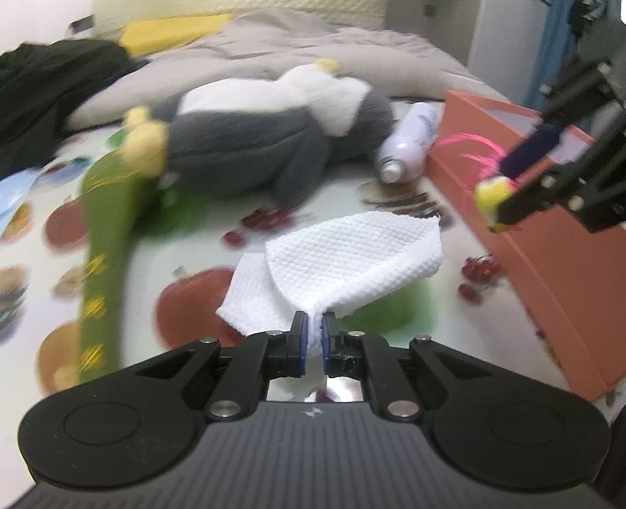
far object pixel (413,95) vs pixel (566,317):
pixel (413,95)
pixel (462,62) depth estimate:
58.8 in
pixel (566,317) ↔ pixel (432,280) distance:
5.0 in
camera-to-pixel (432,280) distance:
9.7 in
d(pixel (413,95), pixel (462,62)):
57.1 in
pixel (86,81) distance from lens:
16.1 in
